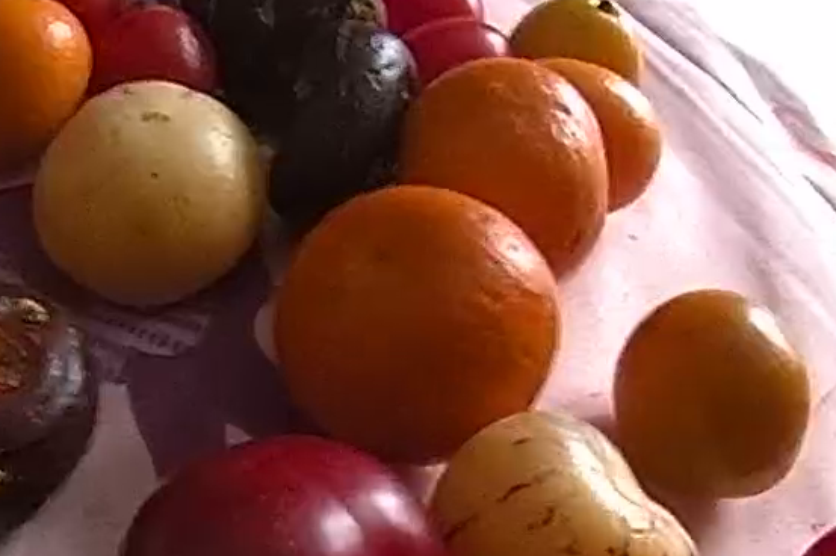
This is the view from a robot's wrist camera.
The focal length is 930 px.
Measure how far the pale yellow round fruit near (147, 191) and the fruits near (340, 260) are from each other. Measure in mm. around 35 millimetres
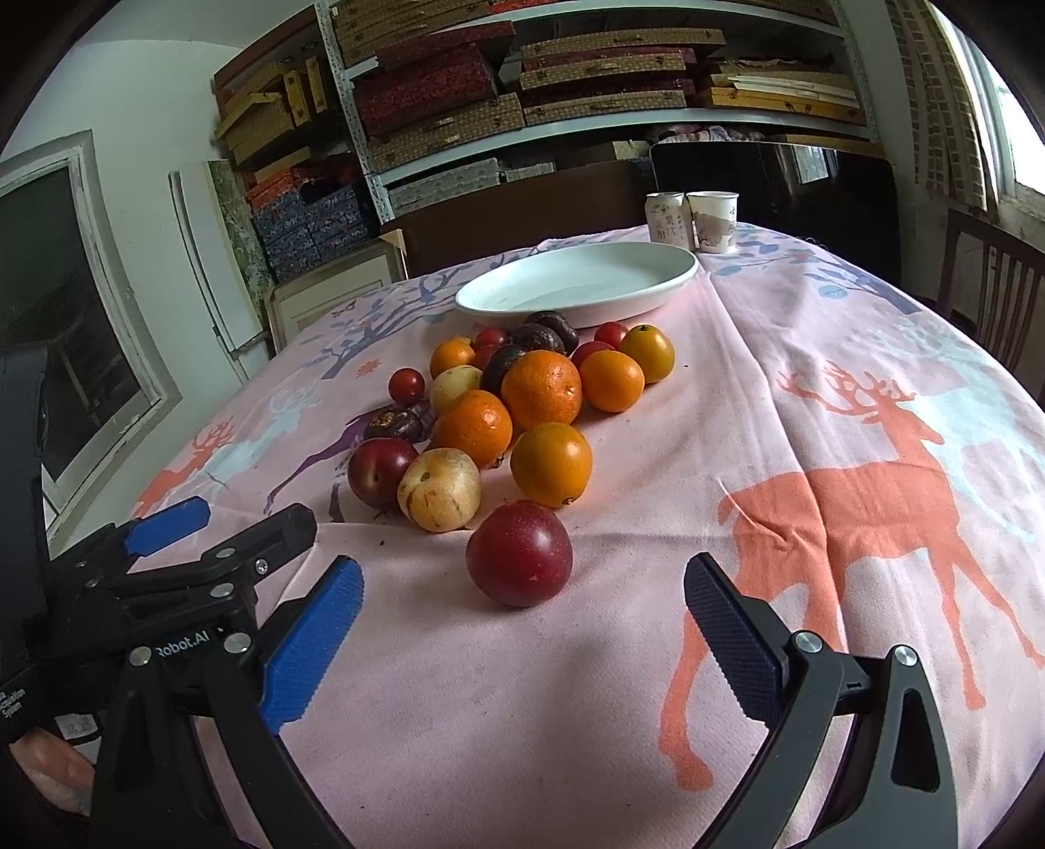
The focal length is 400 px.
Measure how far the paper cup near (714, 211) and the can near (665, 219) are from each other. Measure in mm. around 70 millimetres
